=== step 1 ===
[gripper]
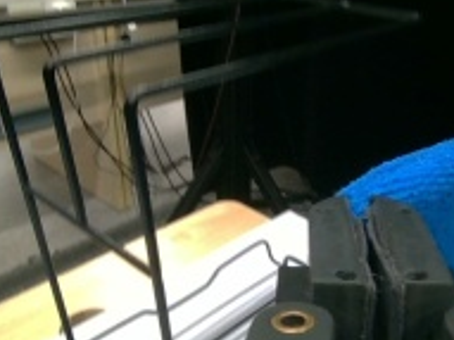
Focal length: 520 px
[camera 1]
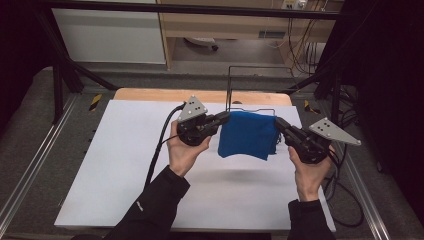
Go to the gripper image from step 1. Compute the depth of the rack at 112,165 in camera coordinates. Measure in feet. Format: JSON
{"value_ft": 5.6}
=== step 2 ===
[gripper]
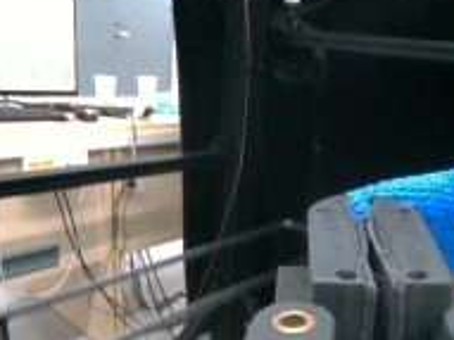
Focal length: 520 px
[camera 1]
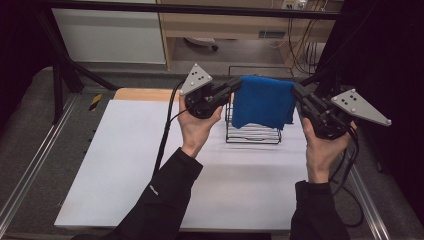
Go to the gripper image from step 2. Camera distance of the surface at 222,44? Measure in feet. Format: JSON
{"value_ft": 4.7}
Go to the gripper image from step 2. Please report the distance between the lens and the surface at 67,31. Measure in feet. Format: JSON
{"value_ft": 5.6}
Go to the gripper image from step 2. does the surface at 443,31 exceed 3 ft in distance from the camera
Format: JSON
{"value": true}
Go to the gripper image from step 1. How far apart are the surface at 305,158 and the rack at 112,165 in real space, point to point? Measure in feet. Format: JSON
{"value_ft": 2.0}
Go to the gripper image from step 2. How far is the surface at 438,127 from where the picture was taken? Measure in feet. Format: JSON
{"value_ft": 3.8}
